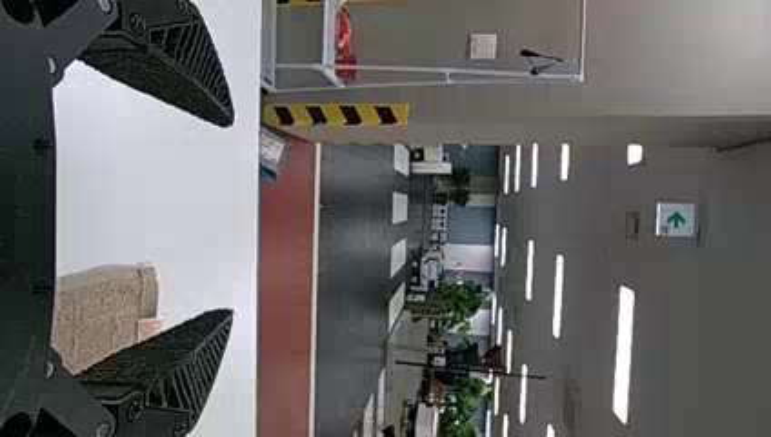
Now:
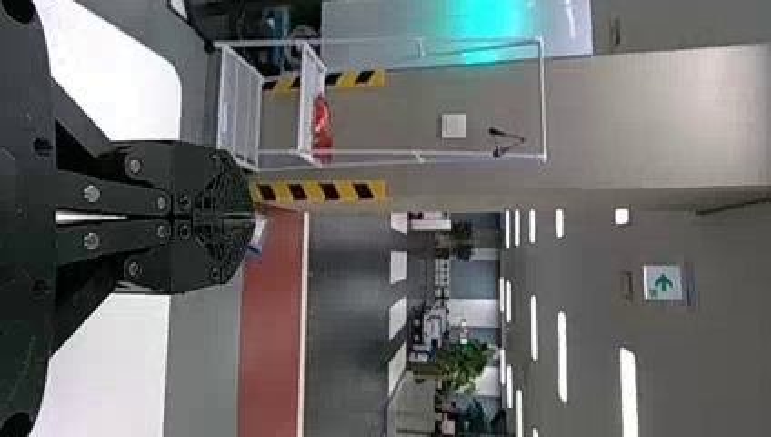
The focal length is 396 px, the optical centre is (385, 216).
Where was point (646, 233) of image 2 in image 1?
[660, 173]
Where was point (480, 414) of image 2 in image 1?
[474, 348]
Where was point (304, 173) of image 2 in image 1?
[324, 95]
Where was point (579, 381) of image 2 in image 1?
[574, 319]
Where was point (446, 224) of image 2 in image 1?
[446, 168]
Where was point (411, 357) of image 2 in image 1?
[409, 297]
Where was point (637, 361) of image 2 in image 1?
[637, 297]
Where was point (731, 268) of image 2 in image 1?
[750, 203]
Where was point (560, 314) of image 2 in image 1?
[559, 256]
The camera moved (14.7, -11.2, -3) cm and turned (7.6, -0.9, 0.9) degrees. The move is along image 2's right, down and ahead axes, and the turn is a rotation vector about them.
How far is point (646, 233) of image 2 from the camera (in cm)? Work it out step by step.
Match in image 1: (660, 173)
Lens distortion: small
Without the rotation = (660, 173) rotated by (-7.6, 0.9, -0.9) degrees = (667, 221)
Parallax in x = 667 - 646 = 21 px
Pixels from centre = 667 - 385 = 282 px
Depth = (focal length * move right - pixels from centre * move ahead) / parallax = (396 * 14.7 - 282 * (-3)) / 21 = (5821.2 - (-846)) / 21 = 6667.2 / 21 = 317.5 cm
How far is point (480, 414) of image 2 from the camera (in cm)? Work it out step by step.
Match in image 1: (474, 348)
Lens distortion: small
Without the rotation = (474, 348) rotated by (-7.6, 0.9, -0.9) degrees = (488, 408)
Parallax in x = 488 - 480 = 8 px, too small to triangulate
Estimated depth ≈ 633.6 cm
